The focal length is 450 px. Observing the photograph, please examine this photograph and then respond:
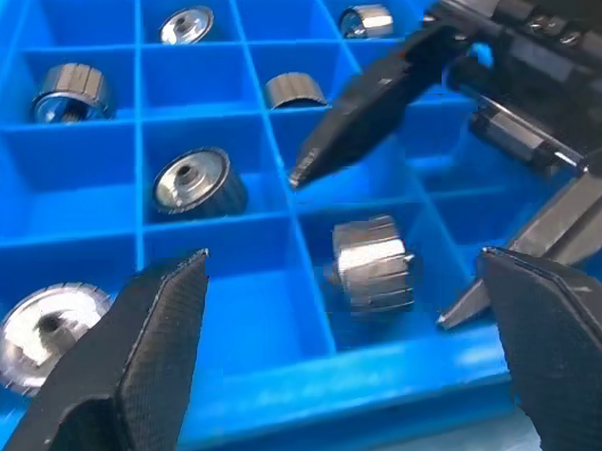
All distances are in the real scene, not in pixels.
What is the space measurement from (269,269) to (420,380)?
85 mm

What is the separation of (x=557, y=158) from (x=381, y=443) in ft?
0.343

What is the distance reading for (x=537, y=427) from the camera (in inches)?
3.07

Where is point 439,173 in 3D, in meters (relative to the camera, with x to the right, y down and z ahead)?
(0.066, -0.025, 0.213)

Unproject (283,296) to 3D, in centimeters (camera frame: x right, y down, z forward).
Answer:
(-0.7, 2.8, 17.7)

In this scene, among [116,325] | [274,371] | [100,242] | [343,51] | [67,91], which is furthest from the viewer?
[343,51]

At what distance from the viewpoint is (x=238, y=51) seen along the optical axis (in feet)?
0.717

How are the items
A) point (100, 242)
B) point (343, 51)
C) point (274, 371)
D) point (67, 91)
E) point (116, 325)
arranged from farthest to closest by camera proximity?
point (343, 51) > point (67, 91) > point (100, 242) > point (274, 371) > point (116, 325)

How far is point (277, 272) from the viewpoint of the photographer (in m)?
0.182

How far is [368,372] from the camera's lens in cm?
10.9

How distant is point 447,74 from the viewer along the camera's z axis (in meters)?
0.166

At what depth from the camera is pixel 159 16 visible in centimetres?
23.6

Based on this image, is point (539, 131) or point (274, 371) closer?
point (274, 371)

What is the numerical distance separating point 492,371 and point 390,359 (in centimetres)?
2.7

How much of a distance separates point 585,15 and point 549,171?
4.7 cm

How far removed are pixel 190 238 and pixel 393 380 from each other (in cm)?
8.6

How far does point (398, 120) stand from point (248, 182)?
74 millimetres

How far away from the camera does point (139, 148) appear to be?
0.173m

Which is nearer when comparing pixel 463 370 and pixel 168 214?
pixel 463 370

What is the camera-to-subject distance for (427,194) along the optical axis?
0.179 meters

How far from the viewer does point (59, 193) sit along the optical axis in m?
0.190

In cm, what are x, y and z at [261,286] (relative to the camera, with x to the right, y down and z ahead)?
(-1.6, 2.4, 17.8)

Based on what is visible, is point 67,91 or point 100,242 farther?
point 67,91
